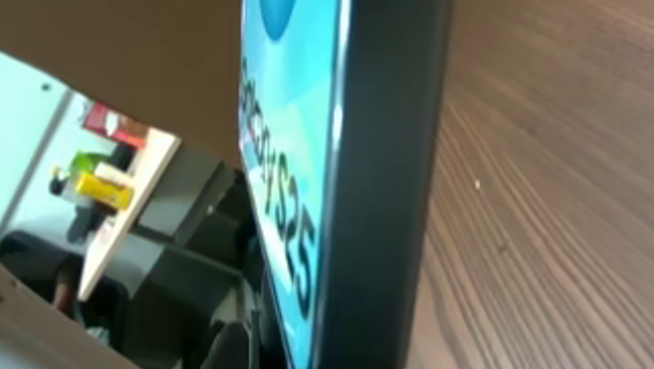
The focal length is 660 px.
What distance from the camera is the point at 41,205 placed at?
2.887 m

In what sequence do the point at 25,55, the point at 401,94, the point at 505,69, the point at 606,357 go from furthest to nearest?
the point at 25,55 > the point at 505,69 > the point at 606,357 > the point at 401,94

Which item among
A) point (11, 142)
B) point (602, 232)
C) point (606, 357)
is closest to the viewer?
point (606, 357)

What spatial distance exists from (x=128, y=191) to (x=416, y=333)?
217.9 cm

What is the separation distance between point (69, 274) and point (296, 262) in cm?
301.3

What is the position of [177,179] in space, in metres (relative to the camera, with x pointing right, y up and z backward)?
(-0.632, 0.024, -2.741)

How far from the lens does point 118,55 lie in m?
0.794

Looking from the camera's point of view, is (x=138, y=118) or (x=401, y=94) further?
(x=138, y=118)

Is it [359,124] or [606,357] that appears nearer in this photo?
[359,124]

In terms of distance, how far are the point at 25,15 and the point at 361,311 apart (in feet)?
2.625

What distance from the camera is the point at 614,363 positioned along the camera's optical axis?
376 mm

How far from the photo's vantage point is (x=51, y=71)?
2.569 ft

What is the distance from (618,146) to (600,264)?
77mm

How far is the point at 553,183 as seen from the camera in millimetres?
462

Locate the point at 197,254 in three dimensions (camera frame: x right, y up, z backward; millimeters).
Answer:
(-550, -290, -2789)

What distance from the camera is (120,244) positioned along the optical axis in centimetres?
247.3

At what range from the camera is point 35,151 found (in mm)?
2766

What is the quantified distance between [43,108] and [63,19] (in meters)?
2.147

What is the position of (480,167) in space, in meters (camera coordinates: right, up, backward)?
(0.122, 0.015, -0.535)

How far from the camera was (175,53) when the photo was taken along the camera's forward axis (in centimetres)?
81.1

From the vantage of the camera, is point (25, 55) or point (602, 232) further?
point (25, 55)

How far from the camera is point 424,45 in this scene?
41 millimetres

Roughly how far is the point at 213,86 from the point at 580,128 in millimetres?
516
